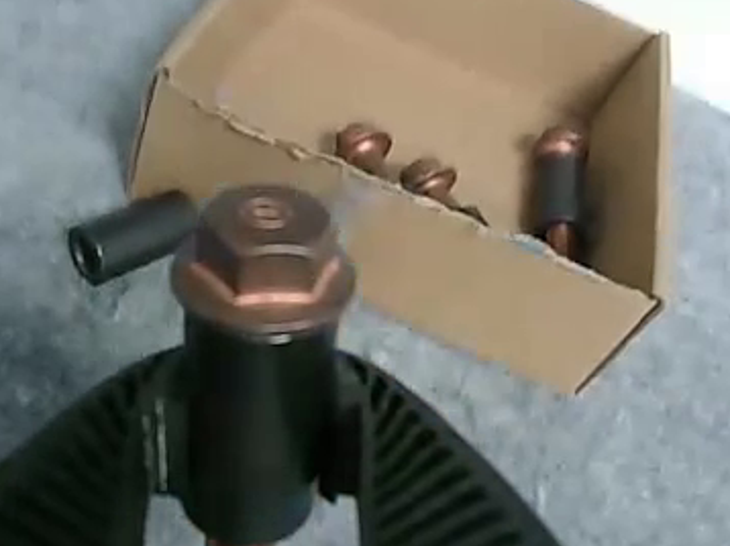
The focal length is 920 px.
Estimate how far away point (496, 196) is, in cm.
33.4
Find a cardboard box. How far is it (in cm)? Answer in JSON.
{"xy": [355, 15], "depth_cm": 38.9}
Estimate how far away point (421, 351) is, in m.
0.275
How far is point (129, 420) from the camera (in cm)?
10.3
